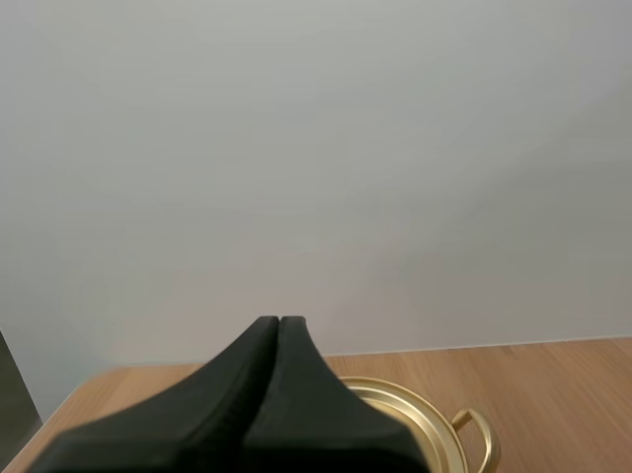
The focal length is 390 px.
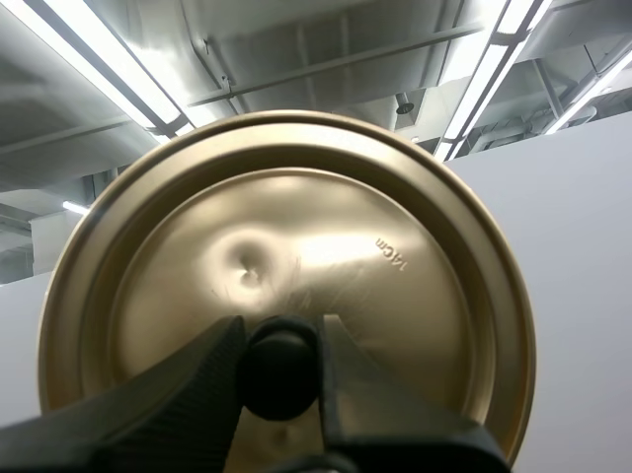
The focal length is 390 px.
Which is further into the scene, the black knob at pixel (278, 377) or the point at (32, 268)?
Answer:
the point at (32, 268)
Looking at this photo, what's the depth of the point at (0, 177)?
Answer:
272 cm
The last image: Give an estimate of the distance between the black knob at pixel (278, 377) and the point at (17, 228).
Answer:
522 cm
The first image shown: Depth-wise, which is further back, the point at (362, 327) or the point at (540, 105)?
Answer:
the point at (362, 327)
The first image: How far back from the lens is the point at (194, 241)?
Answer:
45 cm
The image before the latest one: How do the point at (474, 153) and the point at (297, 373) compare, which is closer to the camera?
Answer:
the point at (297, 373)
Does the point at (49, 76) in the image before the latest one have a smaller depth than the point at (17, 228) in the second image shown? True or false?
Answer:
true
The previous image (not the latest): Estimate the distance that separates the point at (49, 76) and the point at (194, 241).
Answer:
22 cm
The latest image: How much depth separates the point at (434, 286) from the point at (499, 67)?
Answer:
211 cm
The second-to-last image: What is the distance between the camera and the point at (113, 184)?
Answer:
42 cm
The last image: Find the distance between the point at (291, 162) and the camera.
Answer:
16 cm
